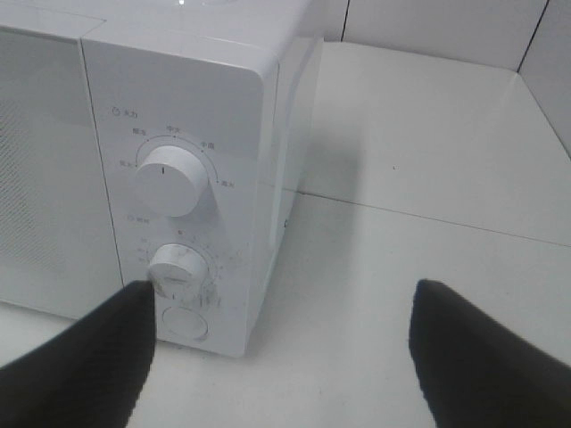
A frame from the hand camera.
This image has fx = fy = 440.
To place the timer knob at [177, 267] at the round button at [171, 177], would a person move it down or up in the picture? Up.
Judging by the picture, is the gripper right of the round button at [171, 177] or left of it? Right.
Horizontally in the frame, is the hand to the right or left of the timer knob at [177, 267]? Right.
